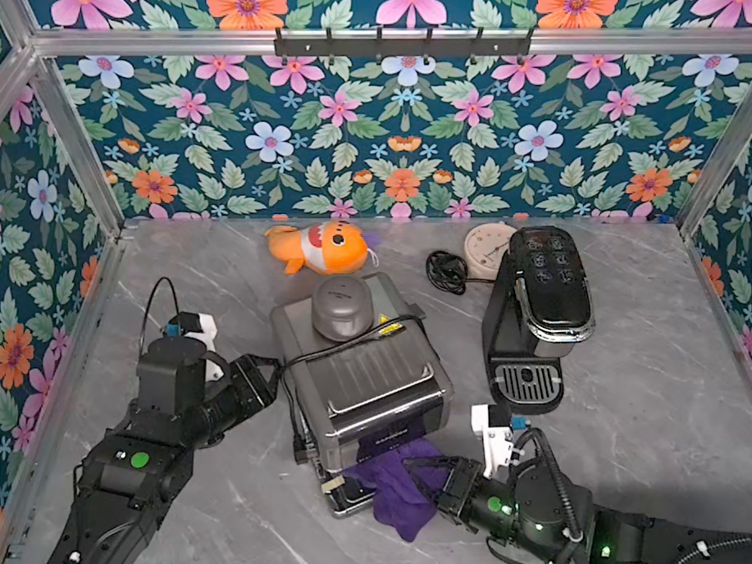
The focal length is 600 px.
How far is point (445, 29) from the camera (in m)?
0.950
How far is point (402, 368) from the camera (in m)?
0.704
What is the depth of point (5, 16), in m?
0.902
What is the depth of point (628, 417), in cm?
96.1
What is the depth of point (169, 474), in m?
0.546
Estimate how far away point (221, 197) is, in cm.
122.2
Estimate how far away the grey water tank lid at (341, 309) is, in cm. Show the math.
Real span ≈ 8.3 cm
Endpoints: (341, 275), (341, 343)
Span in pixels = 343 - 275 = 68 px
Distance from the camera = focal length × real span / span in pixels = 600 × 8.3 / 68 = 73.2 cm
